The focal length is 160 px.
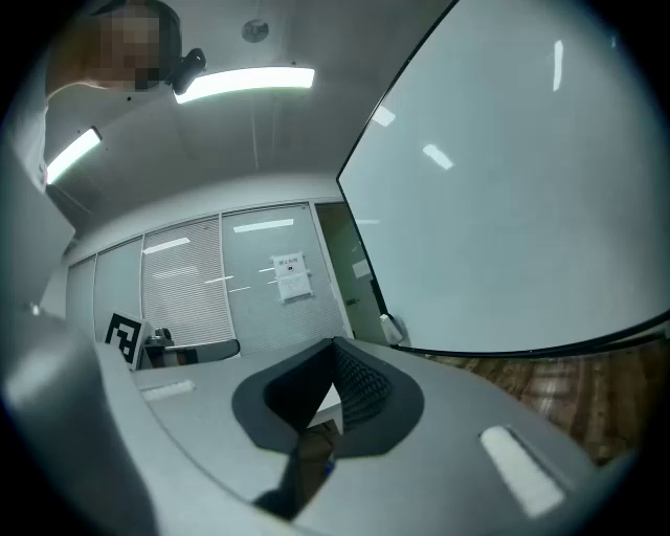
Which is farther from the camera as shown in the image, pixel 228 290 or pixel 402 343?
pixel 228 290

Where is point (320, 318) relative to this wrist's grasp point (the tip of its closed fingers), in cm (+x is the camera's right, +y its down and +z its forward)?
(-14.2, 49.0, 142.7)

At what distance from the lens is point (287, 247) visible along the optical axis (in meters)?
1.66

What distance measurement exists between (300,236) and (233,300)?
974 millimetres

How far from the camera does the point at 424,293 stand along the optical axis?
1.518ft

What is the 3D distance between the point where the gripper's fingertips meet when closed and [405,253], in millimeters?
473

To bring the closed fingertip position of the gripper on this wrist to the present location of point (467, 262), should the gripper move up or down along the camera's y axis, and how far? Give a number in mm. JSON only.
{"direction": "up", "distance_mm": 59}

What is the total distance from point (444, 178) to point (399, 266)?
1.028 feet

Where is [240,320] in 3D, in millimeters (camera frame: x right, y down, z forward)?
(-894, 528, 1309)

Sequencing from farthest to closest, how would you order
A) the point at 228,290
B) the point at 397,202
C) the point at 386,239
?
the point at 228,290, the point at 386,239, the point at 397,202

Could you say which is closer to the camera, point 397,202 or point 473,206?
point 473,206

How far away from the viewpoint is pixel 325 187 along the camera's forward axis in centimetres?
204.4

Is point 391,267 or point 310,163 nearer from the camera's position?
point 391,267

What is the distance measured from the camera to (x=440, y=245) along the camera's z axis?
15.37 inches

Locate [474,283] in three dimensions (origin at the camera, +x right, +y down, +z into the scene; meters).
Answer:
(0.345, 0.046, 0.318)

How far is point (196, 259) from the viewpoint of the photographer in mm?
1338

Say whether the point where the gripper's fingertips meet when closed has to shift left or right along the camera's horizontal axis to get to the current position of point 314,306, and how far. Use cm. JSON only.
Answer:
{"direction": "left", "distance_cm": 20.5}

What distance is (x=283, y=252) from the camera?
1.62 m

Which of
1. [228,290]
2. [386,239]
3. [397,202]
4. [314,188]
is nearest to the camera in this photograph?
[397,202]

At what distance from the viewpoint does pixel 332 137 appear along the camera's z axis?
7.002 ft

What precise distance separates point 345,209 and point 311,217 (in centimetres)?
51.0

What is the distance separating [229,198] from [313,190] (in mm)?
1065

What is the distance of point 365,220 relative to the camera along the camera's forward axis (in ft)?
2.14

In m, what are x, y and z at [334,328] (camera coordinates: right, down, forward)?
(-0.013, 0.647, 1.545)

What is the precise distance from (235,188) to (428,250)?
7.159 ft

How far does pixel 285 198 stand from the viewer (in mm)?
1825

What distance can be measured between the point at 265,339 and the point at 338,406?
1.12 metres
